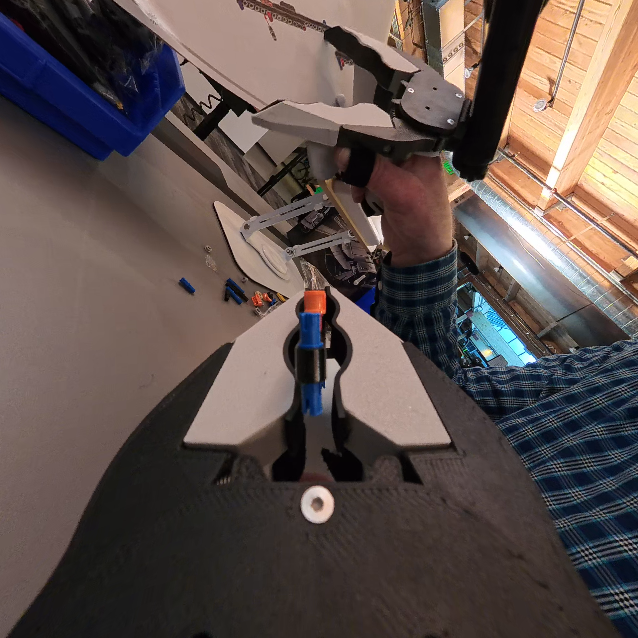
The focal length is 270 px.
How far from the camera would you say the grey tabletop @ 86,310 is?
16 cm

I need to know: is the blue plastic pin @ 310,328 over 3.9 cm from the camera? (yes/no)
Yes

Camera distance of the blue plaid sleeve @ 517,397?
34 cm

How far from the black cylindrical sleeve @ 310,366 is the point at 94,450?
12 cm

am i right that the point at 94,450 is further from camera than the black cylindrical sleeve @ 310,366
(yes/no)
Yes

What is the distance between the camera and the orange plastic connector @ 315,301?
10 cm

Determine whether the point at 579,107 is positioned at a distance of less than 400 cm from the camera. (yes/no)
Yes

